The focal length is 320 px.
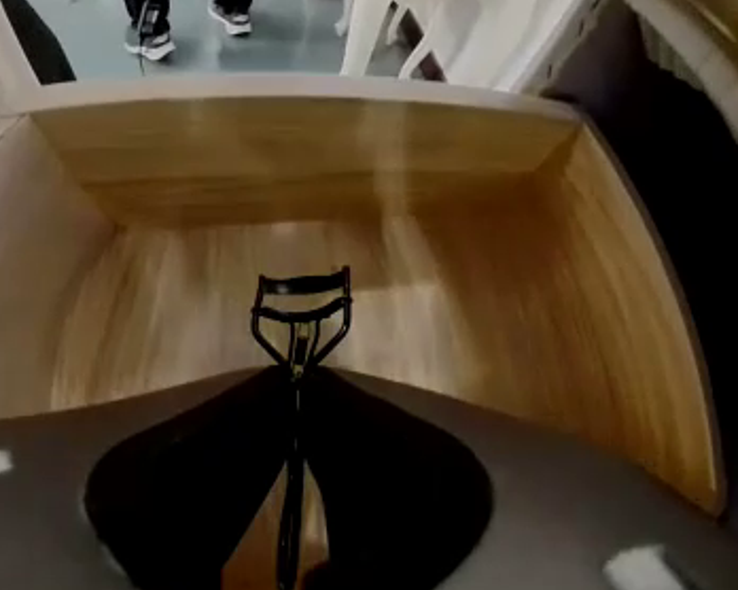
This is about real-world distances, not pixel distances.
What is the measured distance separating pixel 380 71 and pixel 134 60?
966mm

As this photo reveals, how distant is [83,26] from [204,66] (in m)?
0.747

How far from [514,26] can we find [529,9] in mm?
54

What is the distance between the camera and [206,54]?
2.829ft

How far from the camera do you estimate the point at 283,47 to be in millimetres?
970

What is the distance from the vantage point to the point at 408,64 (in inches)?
36.96

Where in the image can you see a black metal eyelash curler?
(300, 323)

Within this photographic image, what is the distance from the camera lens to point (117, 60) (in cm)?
74.4

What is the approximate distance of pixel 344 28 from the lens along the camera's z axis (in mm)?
1070

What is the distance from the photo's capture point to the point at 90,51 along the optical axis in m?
0.715

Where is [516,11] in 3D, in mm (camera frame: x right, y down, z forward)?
(377, -617, 546)

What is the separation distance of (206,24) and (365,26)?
3.012 feet

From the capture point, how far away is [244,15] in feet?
2.970

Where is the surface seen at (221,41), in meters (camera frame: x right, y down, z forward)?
(-0.547, -0.974, 0.900)

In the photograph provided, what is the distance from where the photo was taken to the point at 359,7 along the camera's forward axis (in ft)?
1.651
